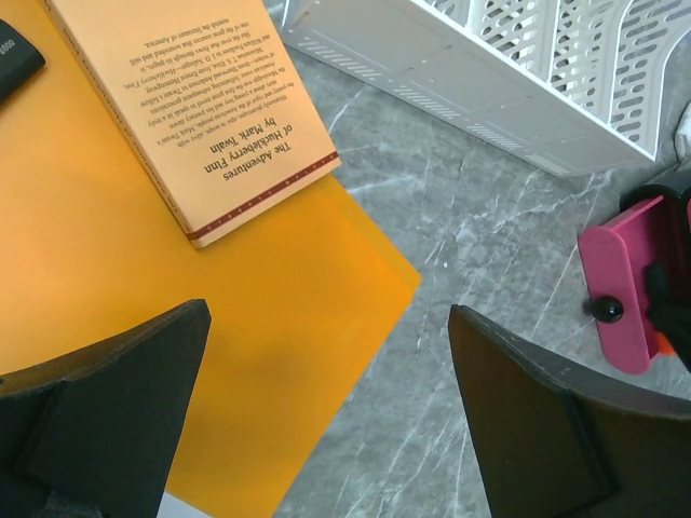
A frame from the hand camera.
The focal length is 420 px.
With respect to the orange folder, the fingertips show up on the right side of the frame.
Horizontally, the tan book falls on this side of the gripper in the photo: left
Sliding the tan book over to the orange folder would move it in the image in this vertical direction: down.
